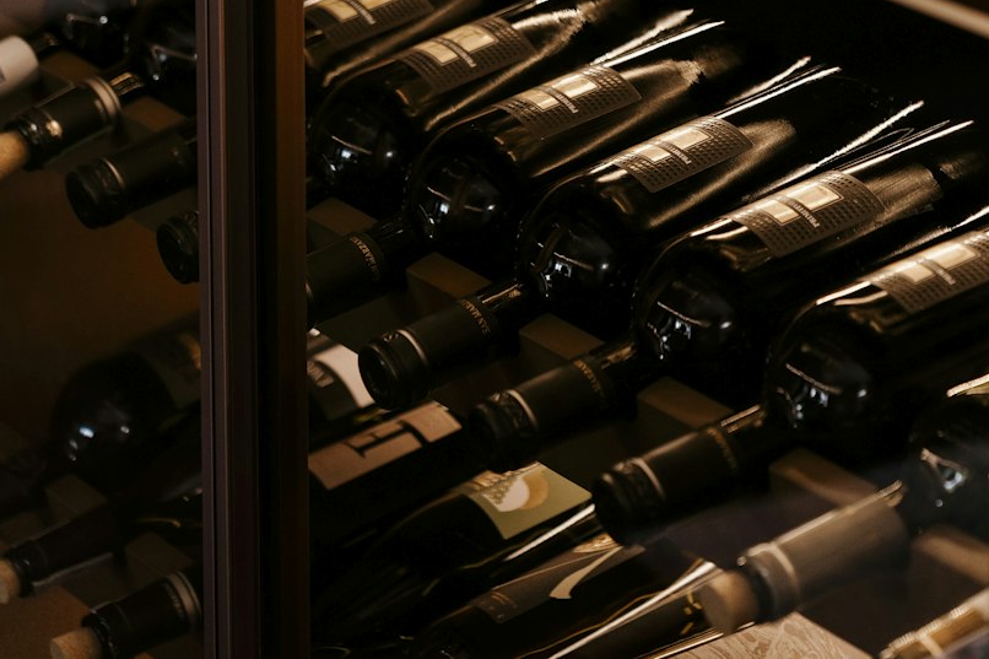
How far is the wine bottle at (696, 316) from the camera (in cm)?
210.5
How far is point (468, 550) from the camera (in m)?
2.264
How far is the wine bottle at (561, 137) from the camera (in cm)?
222.4
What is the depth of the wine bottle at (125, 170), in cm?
233.2
